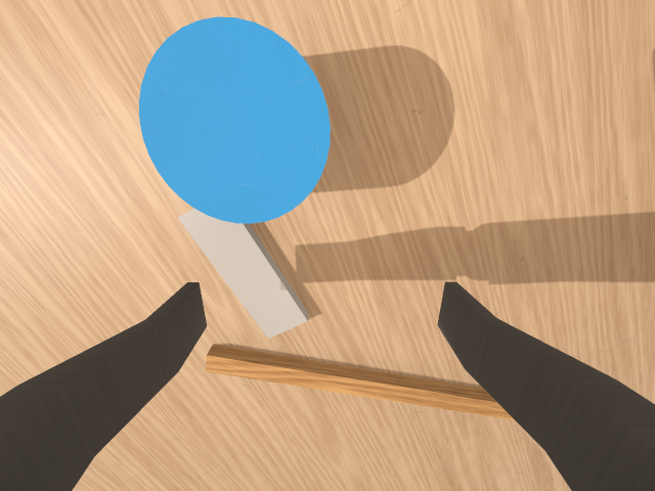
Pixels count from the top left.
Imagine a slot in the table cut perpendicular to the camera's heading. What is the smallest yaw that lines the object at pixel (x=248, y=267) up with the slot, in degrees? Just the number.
62
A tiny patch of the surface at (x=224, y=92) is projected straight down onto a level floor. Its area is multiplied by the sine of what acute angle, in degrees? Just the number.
90
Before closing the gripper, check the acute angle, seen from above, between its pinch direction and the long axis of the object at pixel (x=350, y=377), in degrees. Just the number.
11
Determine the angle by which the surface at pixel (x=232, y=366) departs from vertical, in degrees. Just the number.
90
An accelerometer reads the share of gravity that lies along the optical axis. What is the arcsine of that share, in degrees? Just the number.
69
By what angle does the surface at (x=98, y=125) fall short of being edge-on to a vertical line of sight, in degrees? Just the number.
90
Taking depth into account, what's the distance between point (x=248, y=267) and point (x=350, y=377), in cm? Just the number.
8
